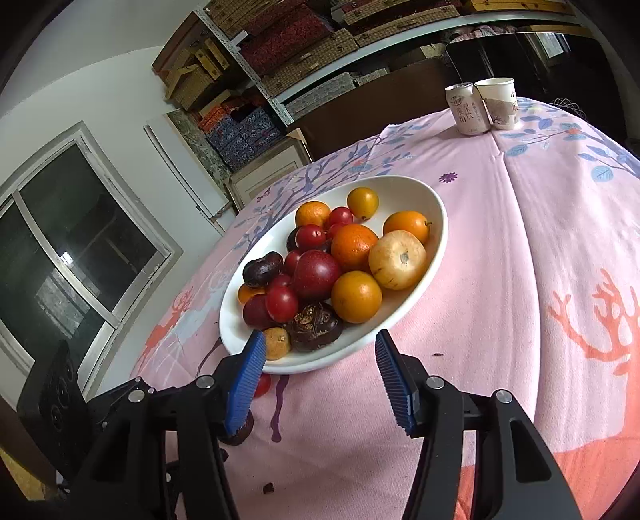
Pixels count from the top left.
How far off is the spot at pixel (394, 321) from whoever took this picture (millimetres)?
138
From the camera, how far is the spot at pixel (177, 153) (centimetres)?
125.6
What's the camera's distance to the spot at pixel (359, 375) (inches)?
6.3
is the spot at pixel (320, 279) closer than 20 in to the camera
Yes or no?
yes
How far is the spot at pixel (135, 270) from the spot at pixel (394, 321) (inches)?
60.2
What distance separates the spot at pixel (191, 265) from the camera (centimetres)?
133.3
